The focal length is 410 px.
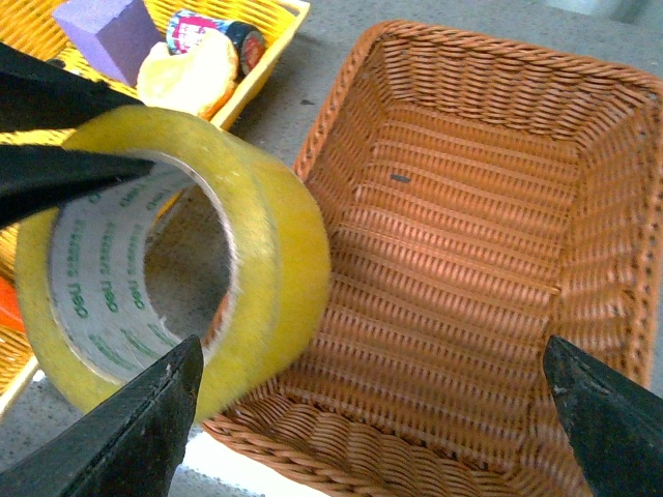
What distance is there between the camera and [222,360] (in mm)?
133

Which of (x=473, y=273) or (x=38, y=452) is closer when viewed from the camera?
(x=38, y=452)

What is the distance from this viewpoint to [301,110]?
1.286ft

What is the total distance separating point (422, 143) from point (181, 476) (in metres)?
0.311

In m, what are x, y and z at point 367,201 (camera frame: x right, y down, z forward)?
(0.028, -0.042, 0.331)

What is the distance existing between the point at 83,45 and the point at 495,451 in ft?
1.577

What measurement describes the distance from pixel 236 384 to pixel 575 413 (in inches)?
3.77

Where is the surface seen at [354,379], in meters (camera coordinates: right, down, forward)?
(0.015, 0.085, 0.277)

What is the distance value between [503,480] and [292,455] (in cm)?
13.2

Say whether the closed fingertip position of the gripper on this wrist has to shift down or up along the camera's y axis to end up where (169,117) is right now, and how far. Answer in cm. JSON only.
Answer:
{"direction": "up", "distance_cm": 7.1}

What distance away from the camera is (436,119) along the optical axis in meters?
0.359

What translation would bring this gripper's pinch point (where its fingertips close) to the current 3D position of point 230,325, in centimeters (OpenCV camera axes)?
(-4.0, 0.1, 3.2)

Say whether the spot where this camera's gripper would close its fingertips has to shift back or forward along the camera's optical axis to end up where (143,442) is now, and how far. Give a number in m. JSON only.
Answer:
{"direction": "back", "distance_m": 0.028}

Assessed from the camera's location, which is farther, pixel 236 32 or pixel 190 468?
pixel 236 32

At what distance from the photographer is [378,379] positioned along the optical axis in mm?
276

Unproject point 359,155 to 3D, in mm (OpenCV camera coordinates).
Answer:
(23, -79, 335)

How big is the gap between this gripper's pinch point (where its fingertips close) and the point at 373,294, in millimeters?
201

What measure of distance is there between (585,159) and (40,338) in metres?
0.385

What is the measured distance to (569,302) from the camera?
0.287 m

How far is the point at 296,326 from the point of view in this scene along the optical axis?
147 mm

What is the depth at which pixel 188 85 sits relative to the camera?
326 mm

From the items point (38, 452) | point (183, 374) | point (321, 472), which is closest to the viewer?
point (38, 452)

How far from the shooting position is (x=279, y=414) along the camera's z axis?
0.842ft

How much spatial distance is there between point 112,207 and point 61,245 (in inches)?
1.00

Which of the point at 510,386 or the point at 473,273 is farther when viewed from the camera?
the point at 473,273

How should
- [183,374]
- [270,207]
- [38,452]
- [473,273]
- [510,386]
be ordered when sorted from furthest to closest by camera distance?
[473,273]
[510,386]
[270,207]
[183,374]
[38,452]

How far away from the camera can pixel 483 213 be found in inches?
12.69
